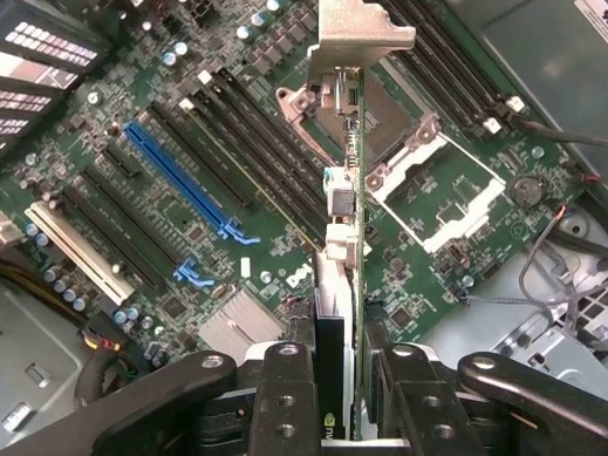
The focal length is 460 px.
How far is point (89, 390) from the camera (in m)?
0.253
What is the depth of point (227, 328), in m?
0.314
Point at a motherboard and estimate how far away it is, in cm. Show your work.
Location: (166, 201)
Opposite edges: (123, 12), (431, 327)
Span in the image = √((431 - 123)² + (327 - 12)²) = 441 px
True span ≈ 29.5 cm
Depth = focal length × true span / span in the image = 460 × 29.5 / 441 = 30.8 cm
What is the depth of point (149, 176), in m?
0.308
